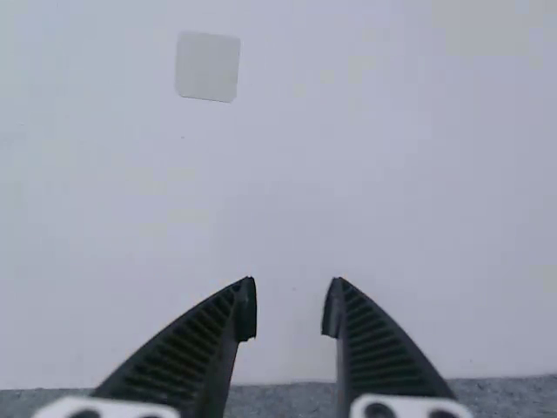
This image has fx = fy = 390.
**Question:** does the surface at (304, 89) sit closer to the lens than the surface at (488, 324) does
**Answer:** Yep.

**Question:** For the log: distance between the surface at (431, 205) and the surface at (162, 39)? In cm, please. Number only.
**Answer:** 31.8

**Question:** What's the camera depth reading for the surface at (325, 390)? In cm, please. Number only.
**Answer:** 46.8

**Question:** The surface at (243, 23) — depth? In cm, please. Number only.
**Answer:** 35.6

